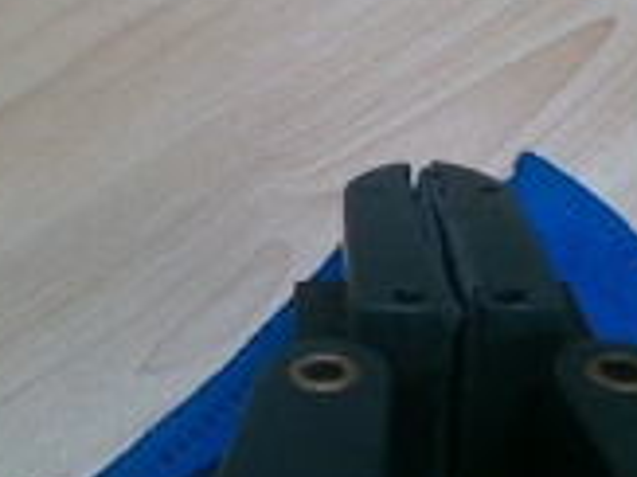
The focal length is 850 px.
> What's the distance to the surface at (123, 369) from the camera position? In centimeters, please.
About 15.7 centimeters.
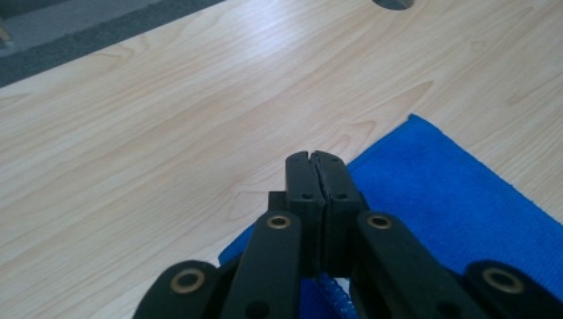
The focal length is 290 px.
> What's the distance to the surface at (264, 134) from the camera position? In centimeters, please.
About 20.9 centimeters.
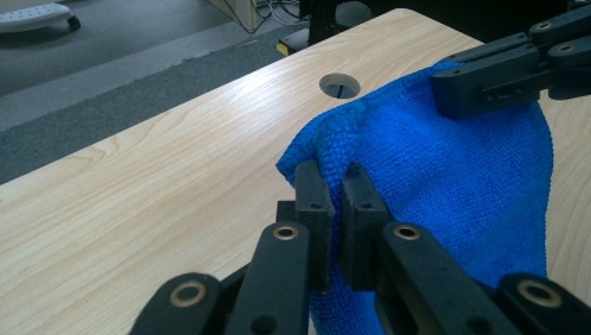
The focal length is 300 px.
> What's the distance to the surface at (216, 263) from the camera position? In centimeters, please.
About 22.3 centimeters.
